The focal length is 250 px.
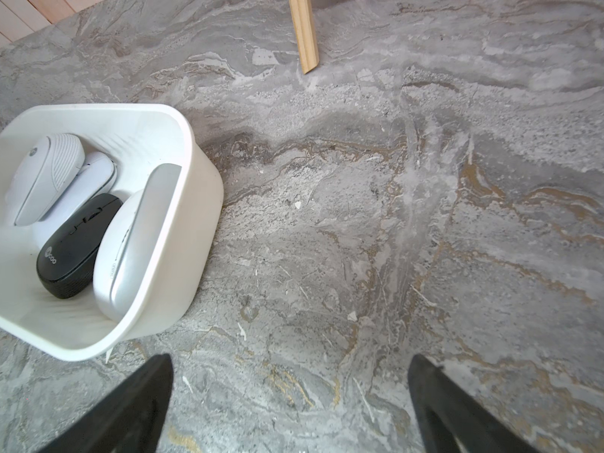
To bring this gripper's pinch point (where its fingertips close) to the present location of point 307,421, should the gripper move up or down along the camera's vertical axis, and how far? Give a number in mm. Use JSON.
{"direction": "down", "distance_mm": 65}

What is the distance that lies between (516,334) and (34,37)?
0.78 m

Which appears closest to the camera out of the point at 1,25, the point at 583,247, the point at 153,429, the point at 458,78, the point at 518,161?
the point at 153,429

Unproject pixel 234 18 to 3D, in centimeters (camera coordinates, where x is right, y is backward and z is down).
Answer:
(-8.1, -29.5, -23.2)

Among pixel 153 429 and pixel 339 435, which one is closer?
pixel 153 429

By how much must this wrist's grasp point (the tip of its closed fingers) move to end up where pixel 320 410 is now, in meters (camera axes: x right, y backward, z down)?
(0.016, -0.066, 0.059)

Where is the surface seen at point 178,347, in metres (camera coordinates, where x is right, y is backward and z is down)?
(-0.098, -0.197, 0.089)

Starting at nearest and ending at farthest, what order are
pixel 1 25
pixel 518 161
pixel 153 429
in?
pixel 153 429 < pixel 518 161 < pixel 1 25

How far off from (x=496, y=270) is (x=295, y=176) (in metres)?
0.15

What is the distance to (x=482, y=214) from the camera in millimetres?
170

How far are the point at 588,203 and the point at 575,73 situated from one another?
88 millimetres

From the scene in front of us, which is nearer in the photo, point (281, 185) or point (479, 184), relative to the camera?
point (479, 184)

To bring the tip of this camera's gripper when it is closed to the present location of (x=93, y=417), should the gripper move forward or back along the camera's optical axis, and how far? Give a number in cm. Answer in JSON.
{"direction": "back", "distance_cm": 3.4}

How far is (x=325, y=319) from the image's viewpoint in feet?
0.58

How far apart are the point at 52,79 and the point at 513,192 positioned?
60.0cm

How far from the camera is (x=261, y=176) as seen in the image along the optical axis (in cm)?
22.2

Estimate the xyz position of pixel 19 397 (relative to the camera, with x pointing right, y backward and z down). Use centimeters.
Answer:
(-26.1, -22.1, 14.7)

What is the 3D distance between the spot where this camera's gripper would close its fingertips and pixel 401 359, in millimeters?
94

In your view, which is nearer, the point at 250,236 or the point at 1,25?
the point at 250,236

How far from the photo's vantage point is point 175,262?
16.7 cm

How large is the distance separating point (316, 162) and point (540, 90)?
0.527 ft

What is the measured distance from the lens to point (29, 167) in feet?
0.73

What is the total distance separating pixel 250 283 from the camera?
0.20 meters

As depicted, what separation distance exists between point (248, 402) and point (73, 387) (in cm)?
16.6

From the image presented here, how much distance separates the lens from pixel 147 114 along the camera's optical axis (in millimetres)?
193

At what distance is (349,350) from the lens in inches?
6.58

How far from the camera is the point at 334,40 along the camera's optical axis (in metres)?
0.24
